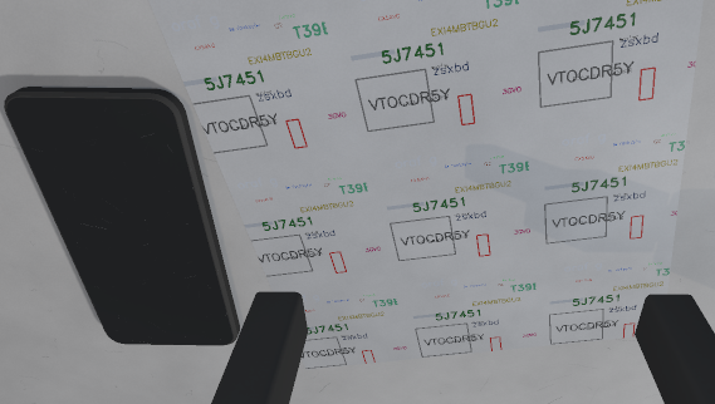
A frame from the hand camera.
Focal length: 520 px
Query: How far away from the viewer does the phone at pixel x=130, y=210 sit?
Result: 26.0cm
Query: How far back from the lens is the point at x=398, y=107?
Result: 22.2cm
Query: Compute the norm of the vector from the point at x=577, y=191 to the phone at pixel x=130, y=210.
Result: 21.0cm
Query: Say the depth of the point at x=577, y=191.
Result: 23.5cm
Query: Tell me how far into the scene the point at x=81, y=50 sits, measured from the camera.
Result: 22.5cm
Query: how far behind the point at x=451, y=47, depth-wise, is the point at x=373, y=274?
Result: 7.3cm
